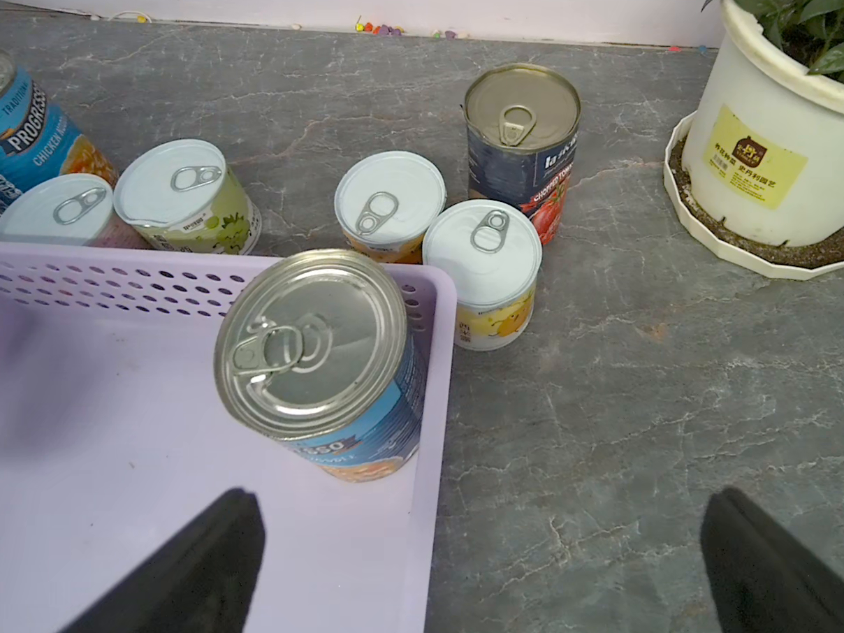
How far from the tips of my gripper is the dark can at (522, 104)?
0.247m
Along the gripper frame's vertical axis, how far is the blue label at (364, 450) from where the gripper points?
down 0.092m
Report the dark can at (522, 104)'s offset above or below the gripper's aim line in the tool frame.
up 0.033m
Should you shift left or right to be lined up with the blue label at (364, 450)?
left
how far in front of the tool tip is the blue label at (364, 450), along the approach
0.099m
